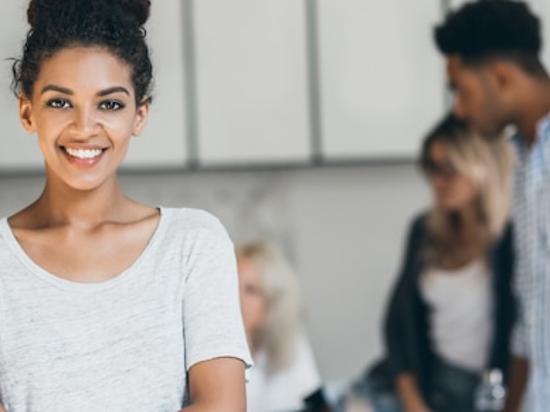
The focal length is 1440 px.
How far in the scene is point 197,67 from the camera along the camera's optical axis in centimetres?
551

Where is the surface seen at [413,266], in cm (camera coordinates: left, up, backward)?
(-41, -18, -425)

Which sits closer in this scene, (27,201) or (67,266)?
(67,266)

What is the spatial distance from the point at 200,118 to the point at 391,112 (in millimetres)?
771

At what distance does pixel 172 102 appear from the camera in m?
5.56

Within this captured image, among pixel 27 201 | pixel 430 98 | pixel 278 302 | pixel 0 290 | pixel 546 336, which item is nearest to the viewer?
pixel 0 290

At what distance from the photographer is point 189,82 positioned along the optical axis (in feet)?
18.2

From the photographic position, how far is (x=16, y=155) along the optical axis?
19.2 feet

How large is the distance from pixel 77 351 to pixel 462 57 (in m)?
1.47

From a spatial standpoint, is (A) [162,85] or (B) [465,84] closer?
(B) [465,84]

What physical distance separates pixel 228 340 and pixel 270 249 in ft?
7.56

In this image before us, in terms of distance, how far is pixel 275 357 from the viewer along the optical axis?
11.7 ft

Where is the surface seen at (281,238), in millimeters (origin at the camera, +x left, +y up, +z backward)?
(-26, -131, -5767)

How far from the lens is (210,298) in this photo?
58.8 inches

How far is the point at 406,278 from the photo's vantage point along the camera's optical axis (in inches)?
168

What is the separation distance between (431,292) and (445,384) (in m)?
0.27

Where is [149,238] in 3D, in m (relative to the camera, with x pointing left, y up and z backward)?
(0.13, -0.03, -1.51)

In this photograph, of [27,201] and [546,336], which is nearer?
[546,336]

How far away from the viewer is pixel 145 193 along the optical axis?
598 centimetres

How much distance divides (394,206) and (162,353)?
412 cm

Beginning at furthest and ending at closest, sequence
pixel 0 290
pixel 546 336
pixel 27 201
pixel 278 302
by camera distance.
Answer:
pixel 27 201 > pixel 278 302 > pixel 546 336 > pixel 0 290

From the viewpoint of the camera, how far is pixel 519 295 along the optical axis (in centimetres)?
271

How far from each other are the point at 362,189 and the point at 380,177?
3.6 inches
